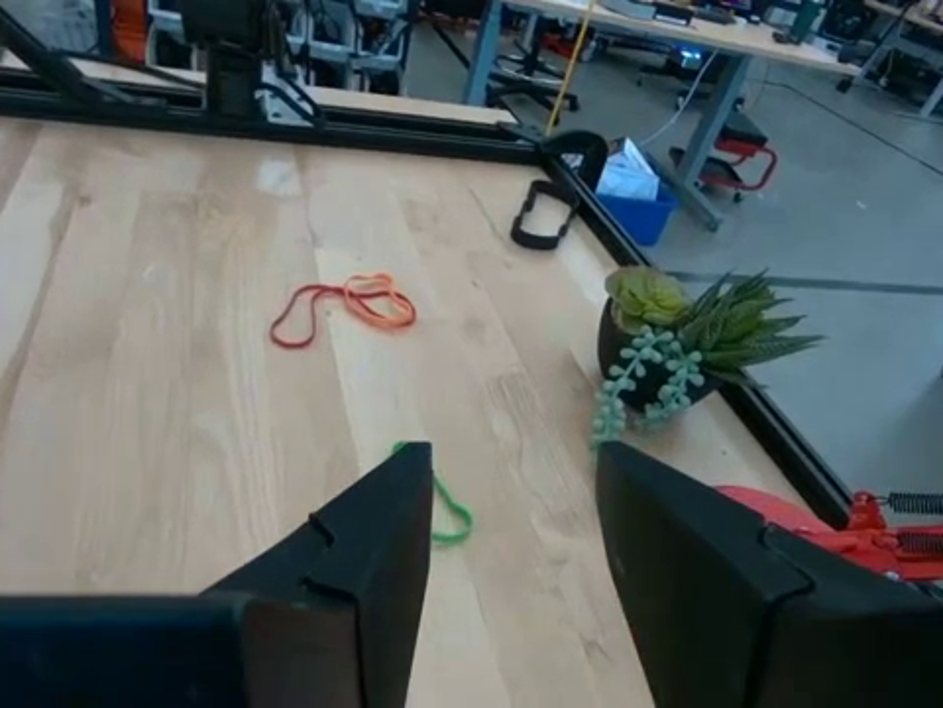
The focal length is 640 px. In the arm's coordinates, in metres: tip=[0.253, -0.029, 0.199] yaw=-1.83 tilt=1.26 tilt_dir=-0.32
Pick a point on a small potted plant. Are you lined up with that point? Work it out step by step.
Small potted plant: pixel (676, 343)
Spot straight below the gripper: below the image
Gap right in the image ~ 0.167 m
Gap up in the image ~ 0.257 m
Image right, in the arm's axes = (cos(yaw), sin(yaw)) = (cos(-1.83), sin(-1.83)) = (-0.256, -0.967)
Image up, in the arm's axes = (-sin(yaw), cos(yaw)) = (0.967, -0.256)
Move = gap right * image right + gap up * image up = 0.167 * (-0.256, -0.967) + 0.257 * (0.967, -0.256) = (0.206, -0.227) m
Goal = tip + move = (0.253, -0.029) + (0.206, -0.227) = (0.459, -0.256) m
Length of the move = sqrt(0.206**2 + (-0.227)**2) = 0.307 m
Lined up (within 0.02 m)? 0.307 >= 0.02, so no
